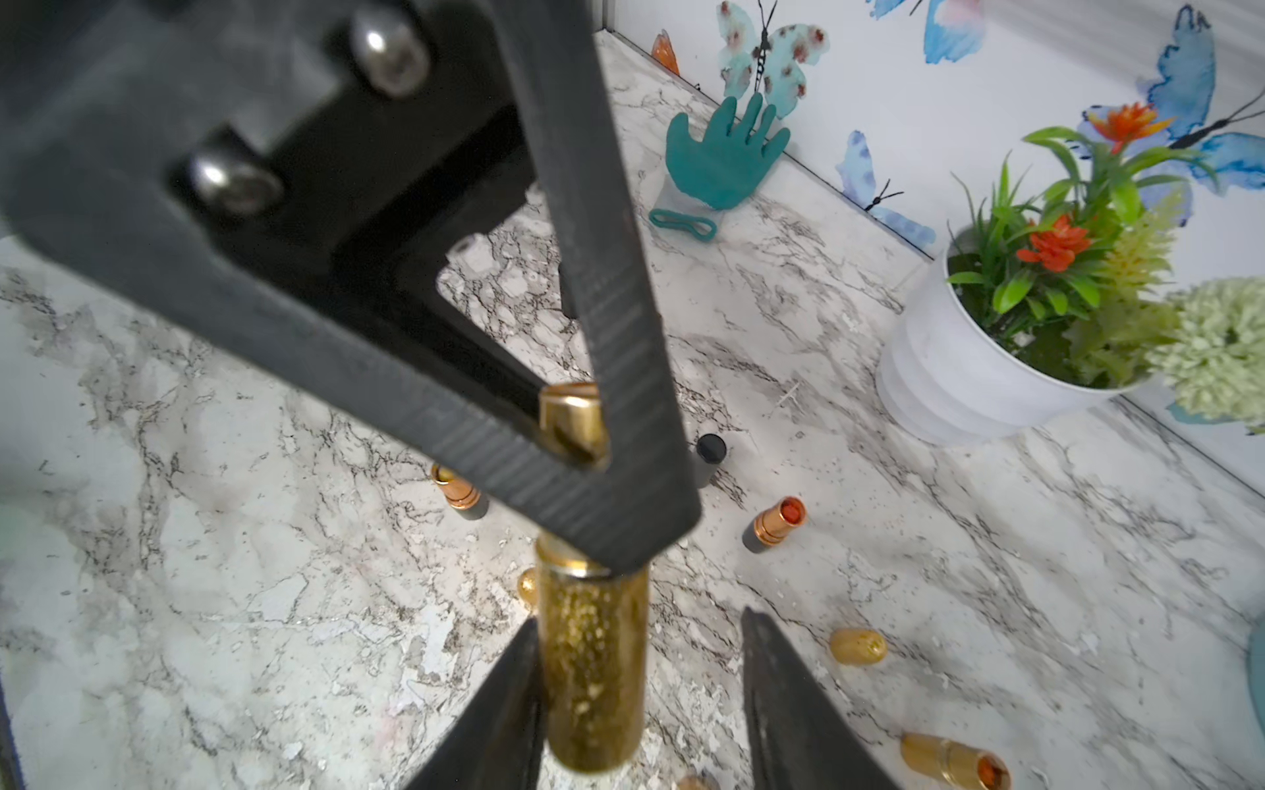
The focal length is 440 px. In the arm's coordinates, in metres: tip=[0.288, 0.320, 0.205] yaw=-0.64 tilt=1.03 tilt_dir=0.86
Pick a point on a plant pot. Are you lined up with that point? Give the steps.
Plant pot: pixel (972, 382)
Where the gripper would land if lowered straight down: (638, 644)
Offset right in the image ~ 0.218 m
Offset up in the image ~ 0.143 m
Image right, in the arm's axes = (cos(yaw), sin(yaw)) = (cos(-0.64), sin(-0.64)) = (0.802, -0.597)
Image up, in the arm's axes = (-sin(yaw), cos(yaw)) = (0.597, 0.802)
Move = offset right * image right + offset up * image up = 0.218 * (0.802, -0.597) + 0.143 * (0.597, 0.802) = (0.260, -0.015) m
Target = tip + move = (0.288, 0.320) + (0.260, -0.015) = (0.548, 0.305) m
Length of the move = sqrt(0.260**2 + (-0.015)**2) = 0.260 m
Lined up (within 0.02 m)? 0.260 >= 0.02, so no
